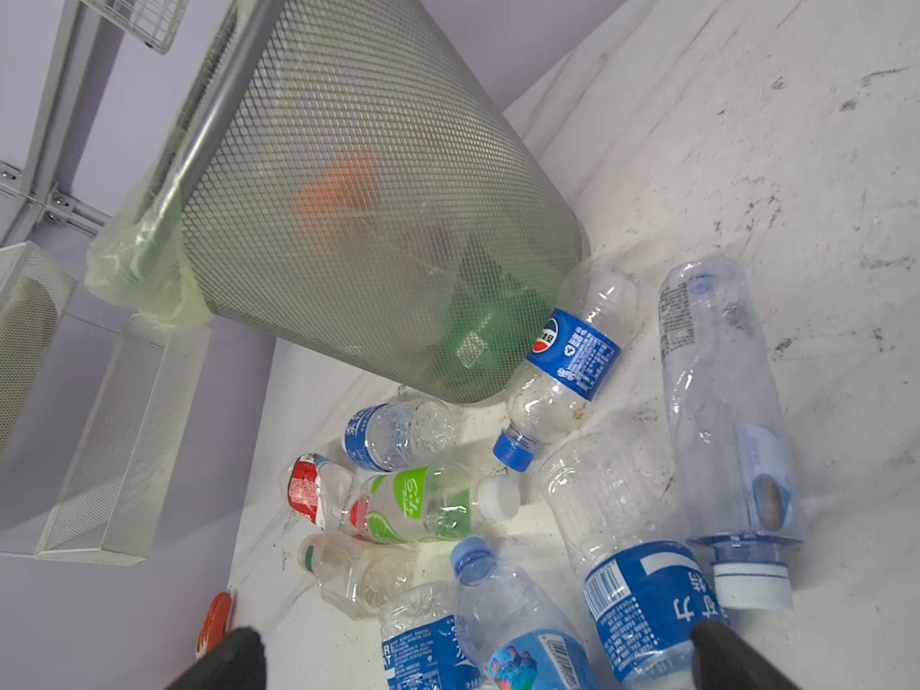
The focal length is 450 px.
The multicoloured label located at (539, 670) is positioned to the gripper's right.
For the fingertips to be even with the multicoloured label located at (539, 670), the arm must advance eighty-five millimetres.
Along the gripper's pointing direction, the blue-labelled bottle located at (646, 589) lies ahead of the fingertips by ninety-four millimetres.
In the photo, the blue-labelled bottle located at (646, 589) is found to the right of the gripper.
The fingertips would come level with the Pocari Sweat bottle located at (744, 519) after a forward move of one hundred one millimetres.
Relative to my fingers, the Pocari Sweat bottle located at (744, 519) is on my right.
